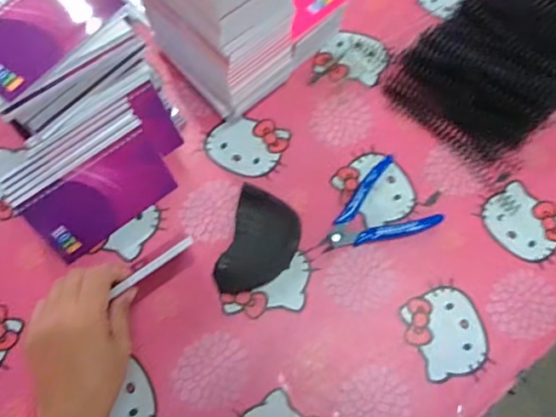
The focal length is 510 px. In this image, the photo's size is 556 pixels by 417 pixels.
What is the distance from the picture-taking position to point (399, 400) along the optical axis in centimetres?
44.5

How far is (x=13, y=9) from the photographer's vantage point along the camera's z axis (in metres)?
0.428

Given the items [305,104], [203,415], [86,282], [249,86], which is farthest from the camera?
[305,104]

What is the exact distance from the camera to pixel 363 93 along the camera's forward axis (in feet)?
1.841

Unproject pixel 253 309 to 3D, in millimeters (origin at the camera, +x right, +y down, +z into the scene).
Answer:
(-23, 94, 471)

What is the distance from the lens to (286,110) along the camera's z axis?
555 millimetres

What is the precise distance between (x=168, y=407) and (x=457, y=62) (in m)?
0.449

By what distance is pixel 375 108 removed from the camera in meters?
0.553

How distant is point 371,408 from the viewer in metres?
0.442

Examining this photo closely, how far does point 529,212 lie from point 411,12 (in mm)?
276

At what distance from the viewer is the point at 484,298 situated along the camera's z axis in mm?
480

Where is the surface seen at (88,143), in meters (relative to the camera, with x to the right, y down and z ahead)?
(-0.174, -0.060, 0.463)

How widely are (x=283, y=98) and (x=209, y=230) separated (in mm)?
172

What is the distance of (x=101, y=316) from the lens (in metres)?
0.374

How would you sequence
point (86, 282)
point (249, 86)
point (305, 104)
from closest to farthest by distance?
point (86, 282)
point (249, 86)
point (305, 104)

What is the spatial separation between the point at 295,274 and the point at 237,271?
5.5cm

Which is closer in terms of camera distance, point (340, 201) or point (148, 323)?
point (148, 323)

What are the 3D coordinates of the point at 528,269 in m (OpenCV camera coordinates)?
(0.244, 0.059, 0.493)

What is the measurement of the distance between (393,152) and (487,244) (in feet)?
0.432

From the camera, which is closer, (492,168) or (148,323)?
(148,323)

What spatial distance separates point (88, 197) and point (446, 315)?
35.6cm

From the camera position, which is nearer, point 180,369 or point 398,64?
point 180,369

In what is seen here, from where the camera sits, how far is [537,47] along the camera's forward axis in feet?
1.678
